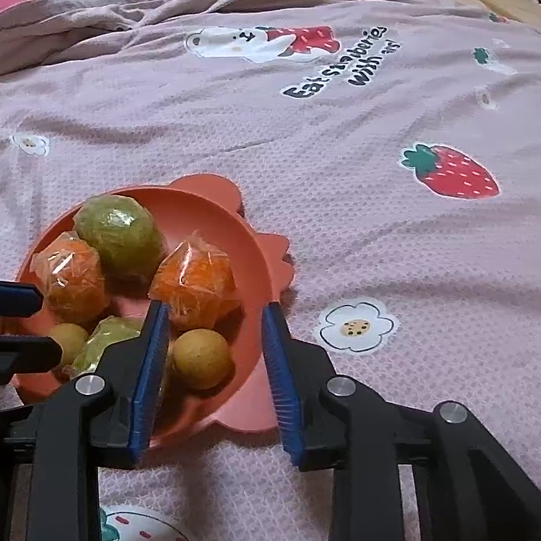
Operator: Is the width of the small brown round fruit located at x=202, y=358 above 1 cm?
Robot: Yes
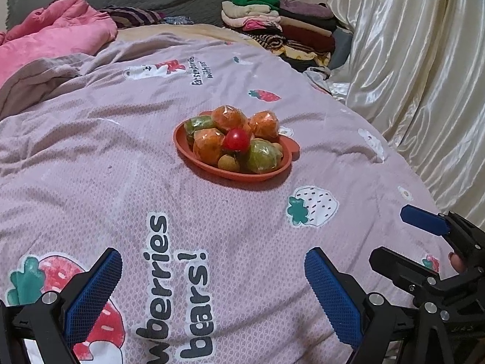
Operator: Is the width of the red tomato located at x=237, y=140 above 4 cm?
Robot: No
